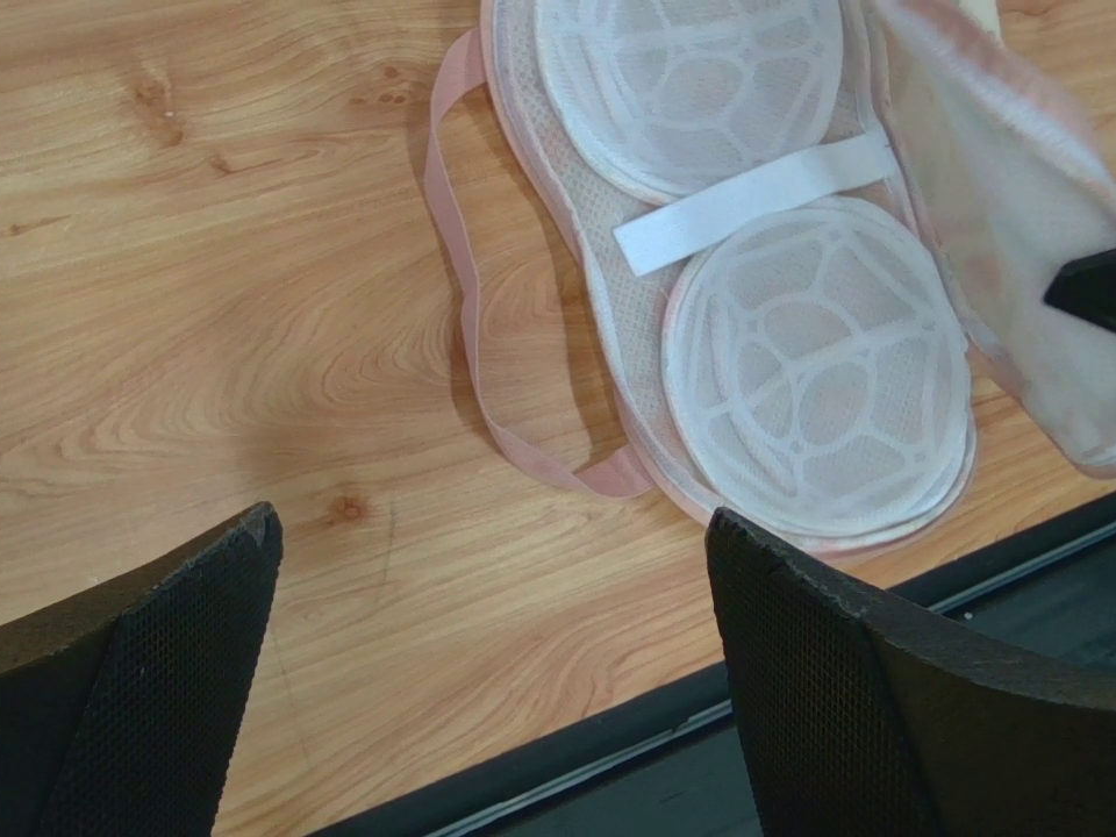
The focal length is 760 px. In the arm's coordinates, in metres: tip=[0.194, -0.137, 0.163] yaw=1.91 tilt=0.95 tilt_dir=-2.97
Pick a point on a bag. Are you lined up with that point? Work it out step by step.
Bag: at (823, 181)
Where the gripper would land if lowered straight down: (405, 494)
Error right in the picture: about 0.180 m
Error up in the picture: about 0.137 m
Picture right, in the arm's axes = (cos(yaw), sin(yaw)) = (cos(1.91), sin(1.91)) = (-0.333, 0.943)
Picture up, in the arm's axes = (-sin(yaw), cos(yaw)) = (-0.943, -0.333)
Move = error right * picture right + error up * picture up = 0.180 * (-0.333, 0.943) + 0.137 * (-0.943, -0.333) = (-0.189, 0.124) m
Goal = tip + move = (0.194, -0.137) + (-0.189, 0.124) = (0.005, -0.013) m
Distance to move = sqrt((-0.189)^2 + 0.124^2) = 0.226 m
Lined up (within 0.02 m)? 0.226 >= 0.02, so no
